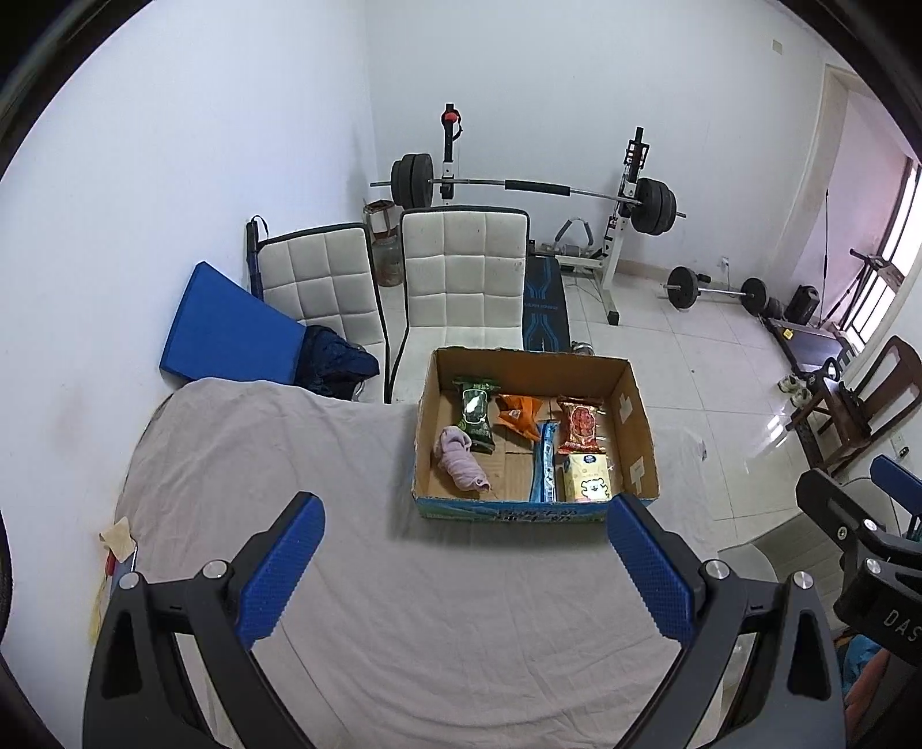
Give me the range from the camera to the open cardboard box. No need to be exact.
about 0.48 meters
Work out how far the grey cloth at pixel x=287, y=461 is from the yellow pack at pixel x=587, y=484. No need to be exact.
about 0.46 meters
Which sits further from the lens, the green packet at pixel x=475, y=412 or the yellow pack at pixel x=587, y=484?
the green packet
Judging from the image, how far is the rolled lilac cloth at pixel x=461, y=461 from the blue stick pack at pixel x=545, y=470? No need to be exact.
about 0.13 meters
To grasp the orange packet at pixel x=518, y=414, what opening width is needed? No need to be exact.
about 0.06 meters
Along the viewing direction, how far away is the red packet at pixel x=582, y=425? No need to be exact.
about 0.54 meters
